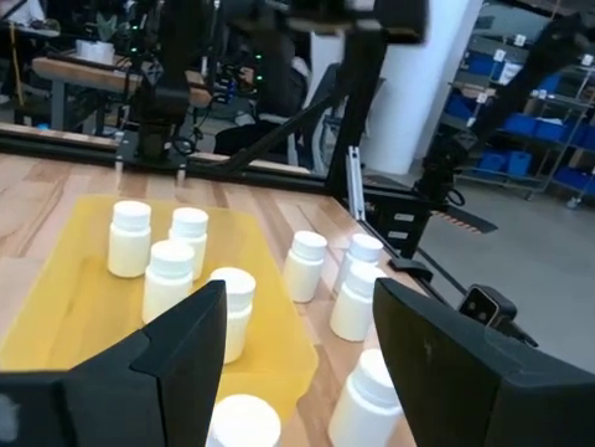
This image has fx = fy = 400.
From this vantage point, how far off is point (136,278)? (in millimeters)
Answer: 400mm
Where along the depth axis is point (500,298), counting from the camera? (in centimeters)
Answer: 44.5cm
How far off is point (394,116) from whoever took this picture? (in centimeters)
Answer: 393.3cm
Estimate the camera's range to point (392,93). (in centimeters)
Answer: 386.9cm
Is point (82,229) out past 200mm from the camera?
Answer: Yes
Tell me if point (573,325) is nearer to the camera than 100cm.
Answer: No
